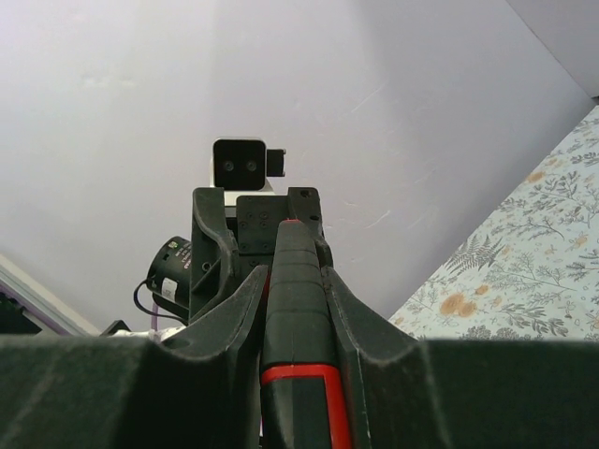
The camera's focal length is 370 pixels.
<question>Pixel (239, 375) or pixel (15, 181), farther from camera? Format: JSON</question>
<answer>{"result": "pixel (15, 181)"}</answer>
<question>I want to know how far pixel (412, 44) is from the camera. In meters, please. Format: JSON</question>
<answer>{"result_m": 0.694}</answer>
<question>Which one is farther, camera-wise: pixel (275, 395) or pixel (313, 181)? Format: JSON</question>
<answer>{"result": "pixel (313, 181)"}</answer>
<question>Can you tell how far pixel (326, 386) is from the camera? In meters, please. Format: JSON</question>
<answer>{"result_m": 0.074}</answer>
